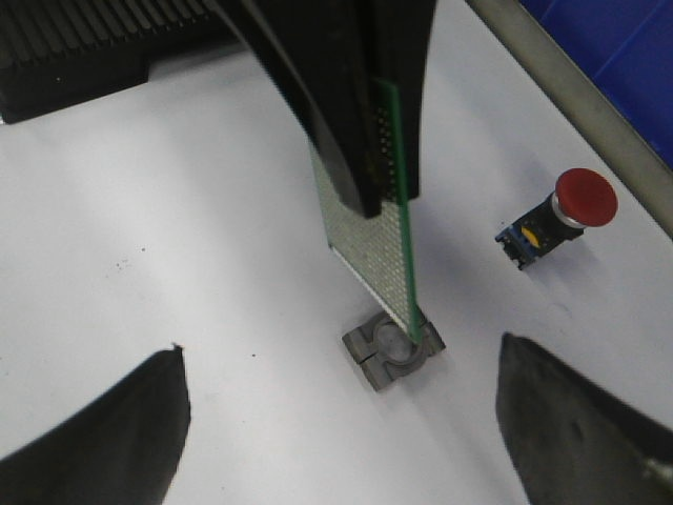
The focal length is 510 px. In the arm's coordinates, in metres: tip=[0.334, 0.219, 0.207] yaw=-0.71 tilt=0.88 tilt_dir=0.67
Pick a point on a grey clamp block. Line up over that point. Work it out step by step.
Grey clamp block: pixel (376, 344)
Where the gripper would land: (269, 467)
Error right in the image ≈ 0.059 m
Error up in the image ≈ 0.064 m
Image right, in the arm's axes = (cos(yaw), sin(yaw)) = (cos(-0.71), sin(-0.71)) = (0.758, -0.652)
Image up, in the arm's axes = (-sin(yaw), cos(yaw)) = (0.652, 0.758)
Move = error right × image right + error up × image up = 0.059 × (0.758, -0.652) + 0.064 × (0.652, 0.758) = (0.086, 0.010) m
Goal = tip + move = (0.334, 0.219) + (0.086, 0.010) = (0.420, 0.229) m
Length of the move = √(0.086² + 0.010²) = 0.087 m
Lined up already (within 0.02 m)? 0.087 ≥ 0.02, so no
